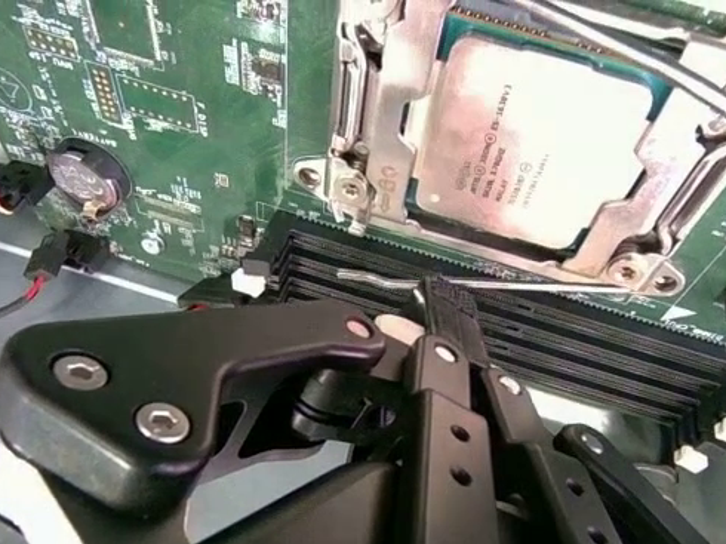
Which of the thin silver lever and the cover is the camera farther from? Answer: thin silver lever
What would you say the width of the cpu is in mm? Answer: 44
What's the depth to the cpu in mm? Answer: 117
